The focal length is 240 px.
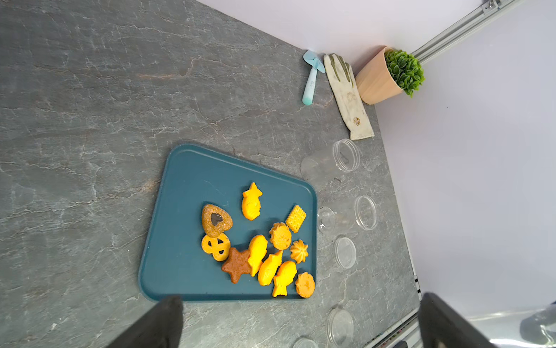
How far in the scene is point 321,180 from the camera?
0.559 m

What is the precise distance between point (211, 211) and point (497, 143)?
2.362 feet

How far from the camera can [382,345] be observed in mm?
532

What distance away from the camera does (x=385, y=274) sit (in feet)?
1.985

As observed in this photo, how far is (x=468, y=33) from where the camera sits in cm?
62.3

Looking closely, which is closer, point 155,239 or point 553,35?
point 155,239

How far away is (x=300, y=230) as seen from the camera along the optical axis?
483 mm

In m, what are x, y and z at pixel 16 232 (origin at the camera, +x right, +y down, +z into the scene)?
(-0.281, 0.060, 0.279)

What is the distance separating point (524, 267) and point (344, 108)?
58.7cm

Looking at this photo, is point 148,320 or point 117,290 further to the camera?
point 117,290

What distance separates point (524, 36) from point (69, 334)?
3.255 ft

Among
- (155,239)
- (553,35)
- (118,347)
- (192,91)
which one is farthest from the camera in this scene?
(553,35)

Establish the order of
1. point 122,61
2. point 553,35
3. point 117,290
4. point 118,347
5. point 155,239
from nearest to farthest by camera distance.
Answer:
point 118,347 < point 117,290 < point 155,239 < point 122,61 < point 553,35

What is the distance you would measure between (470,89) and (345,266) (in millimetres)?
575

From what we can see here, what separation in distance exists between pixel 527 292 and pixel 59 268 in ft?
3.003

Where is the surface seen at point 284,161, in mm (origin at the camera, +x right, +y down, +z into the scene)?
(16, -25, 510)

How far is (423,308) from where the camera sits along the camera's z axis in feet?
0.290

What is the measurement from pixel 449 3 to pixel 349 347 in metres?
0.801

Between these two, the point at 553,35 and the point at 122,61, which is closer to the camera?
the point at 122,61

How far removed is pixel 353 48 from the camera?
26.81 inches

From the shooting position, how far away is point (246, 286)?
39.4 cm

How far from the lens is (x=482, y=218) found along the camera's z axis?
609 mm

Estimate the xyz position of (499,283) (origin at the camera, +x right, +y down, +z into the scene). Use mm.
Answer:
(584, 271, 583)
